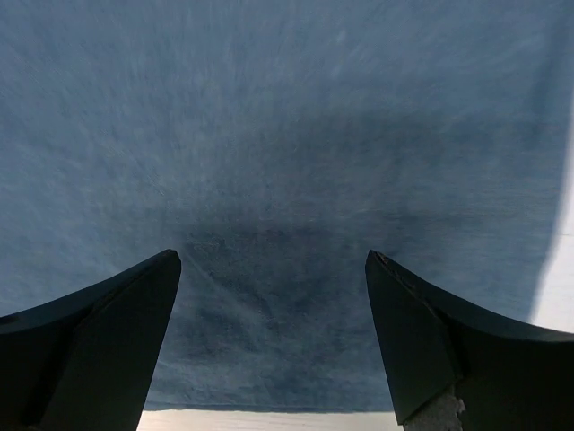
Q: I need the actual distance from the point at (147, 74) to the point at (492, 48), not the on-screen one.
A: roughly 12.7 centimetres
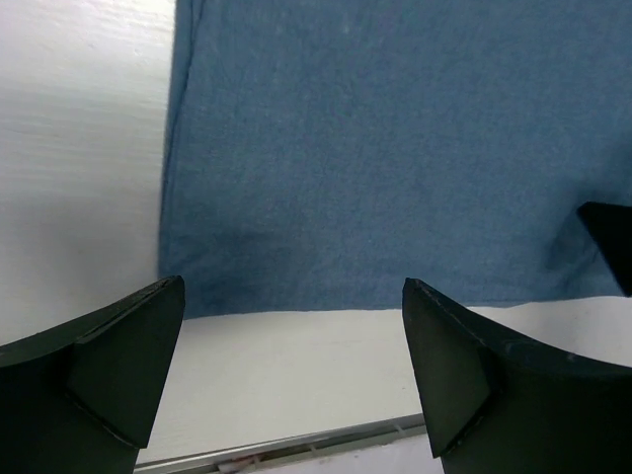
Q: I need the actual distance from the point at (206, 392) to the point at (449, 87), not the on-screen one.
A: roughly 25.2 centimetres
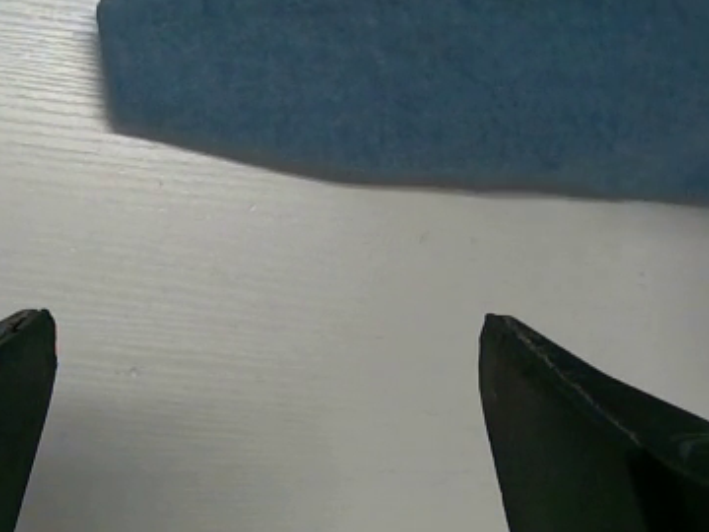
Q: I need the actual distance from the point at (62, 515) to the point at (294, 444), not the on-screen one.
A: roughly 10.2 centimetres
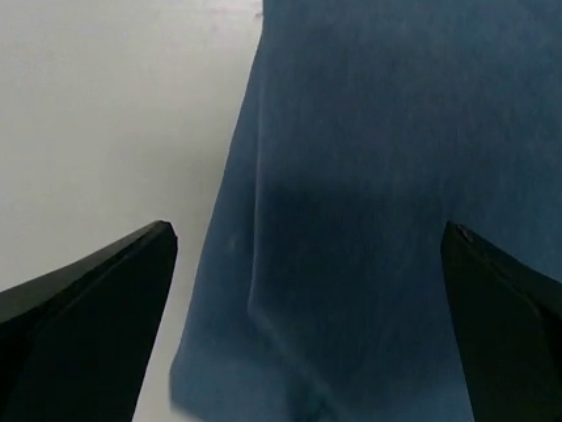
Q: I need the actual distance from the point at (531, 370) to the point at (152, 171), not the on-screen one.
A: roughly 18.4 centimetres
